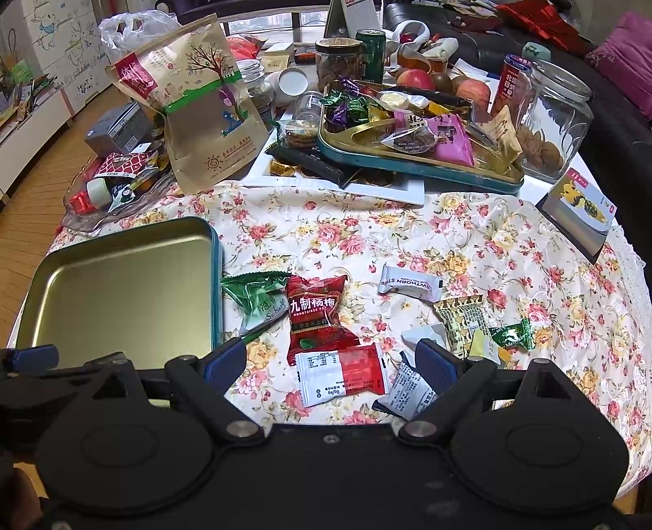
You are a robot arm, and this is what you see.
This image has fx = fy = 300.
From the viewpoint of this shot, is pixel [320, 382] under 0.4 meters away?
yes
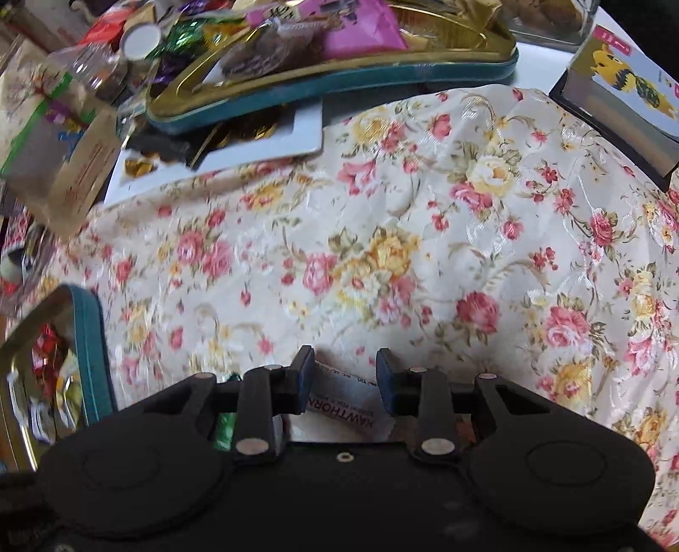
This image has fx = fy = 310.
From the viewpoint of this shot, is pixel [262, 273] under 0.08 meters away?
no
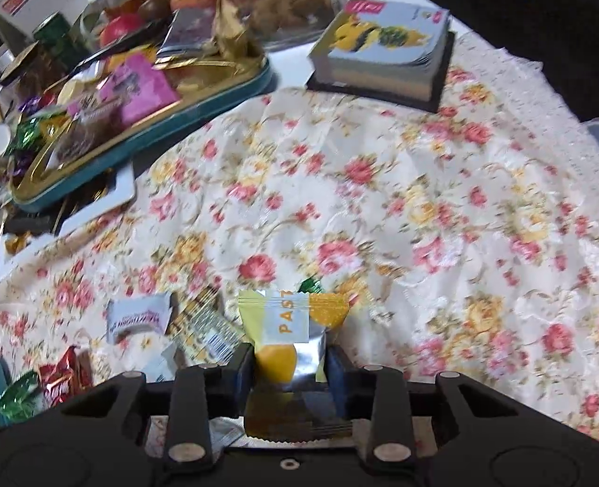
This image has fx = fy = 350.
From the viewpoint of this shot, is pixel [478, 23] under 1.5 meters away?
yes
